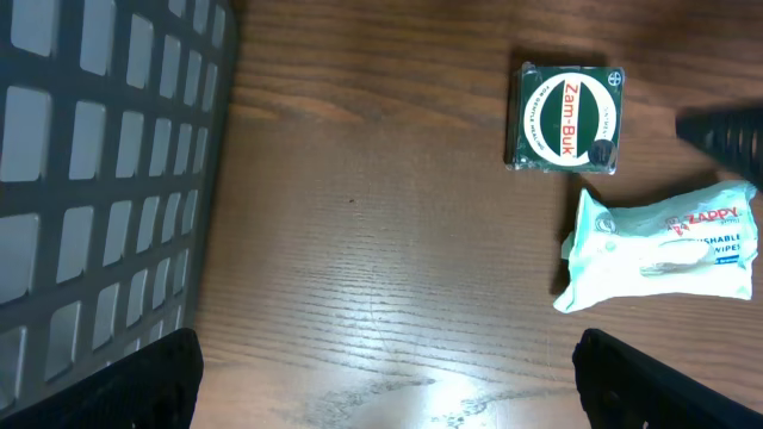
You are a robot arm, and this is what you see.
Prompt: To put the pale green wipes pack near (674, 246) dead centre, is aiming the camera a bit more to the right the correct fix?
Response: yes

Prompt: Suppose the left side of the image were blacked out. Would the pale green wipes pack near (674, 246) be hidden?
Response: no

